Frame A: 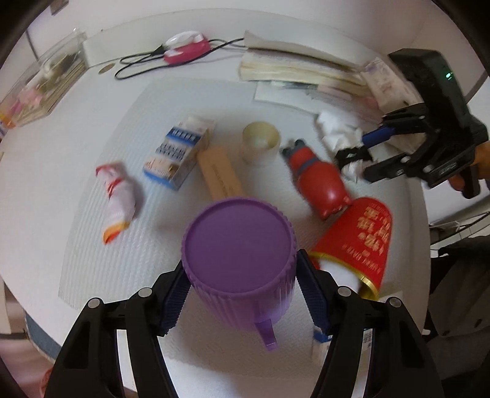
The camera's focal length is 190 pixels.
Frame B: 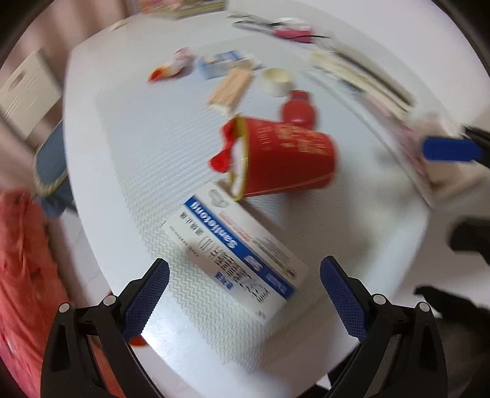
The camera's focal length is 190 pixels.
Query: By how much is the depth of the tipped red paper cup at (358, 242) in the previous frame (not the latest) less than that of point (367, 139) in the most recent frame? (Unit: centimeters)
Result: 9.0cm.
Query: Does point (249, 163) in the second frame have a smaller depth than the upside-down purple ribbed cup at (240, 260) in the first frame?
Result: No.
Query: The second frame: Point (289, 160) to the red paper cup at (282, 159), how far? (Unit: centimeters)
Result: About 0.6cm.
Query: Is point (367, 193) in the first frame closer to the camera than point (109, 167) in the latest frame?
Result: No.
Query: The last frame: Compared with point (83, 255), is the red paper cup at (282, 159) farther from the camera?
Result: No.
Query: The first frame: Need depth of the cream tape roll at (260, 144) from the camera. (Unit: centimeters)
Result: About 18.6cm.
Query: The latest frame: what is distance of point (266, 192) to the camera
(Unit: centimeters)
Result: About 13.9cm.
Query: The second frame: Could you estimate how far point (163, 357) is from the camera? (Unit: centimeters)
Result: About 12.0cm.
